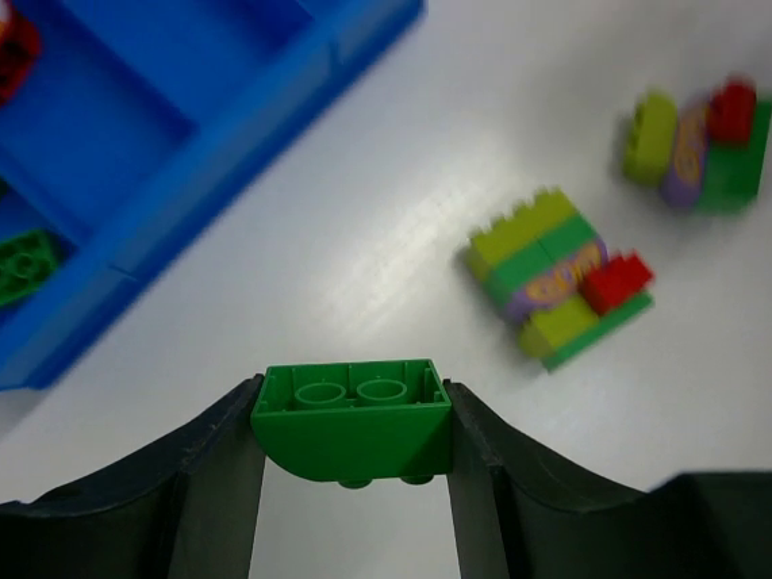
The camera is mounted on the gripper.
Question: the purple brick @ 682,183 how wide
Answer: 0.7 inches

